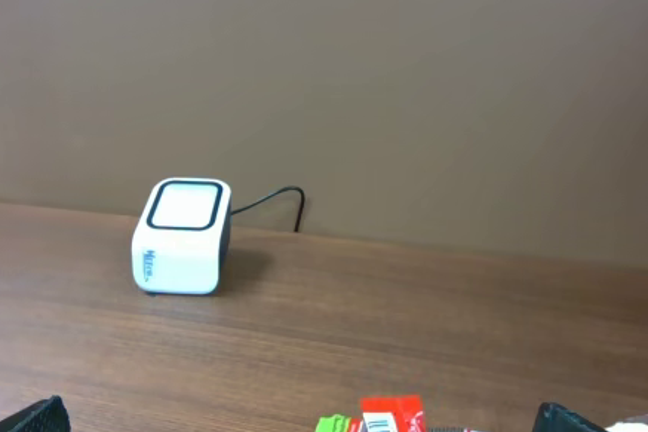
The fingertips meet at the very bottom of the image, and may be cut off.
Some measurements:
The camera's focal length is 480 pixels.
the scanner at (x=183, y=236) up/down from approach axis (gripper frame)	down 4.7 in
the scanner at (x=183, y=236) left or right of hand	left
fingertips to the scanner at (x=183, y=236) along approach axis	14.5 in
